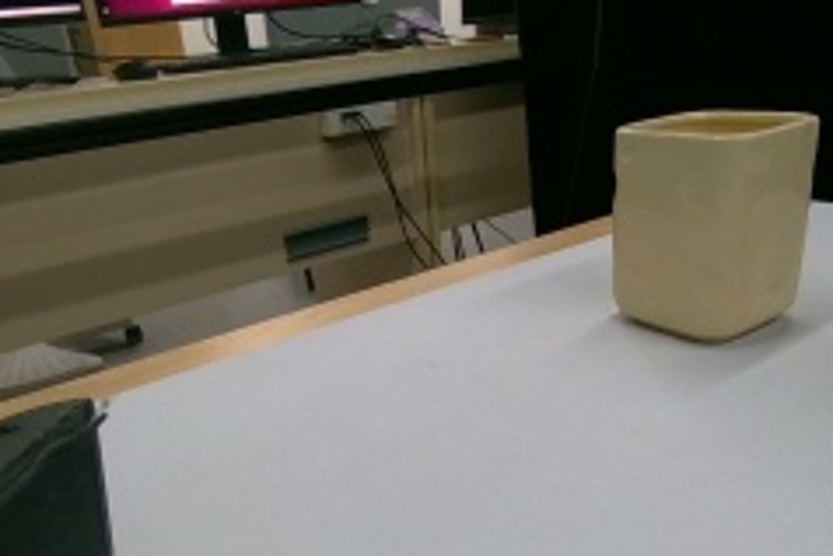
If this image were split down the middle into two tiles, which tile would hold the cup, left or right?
right

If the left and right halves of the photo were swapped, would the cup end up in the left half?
yes

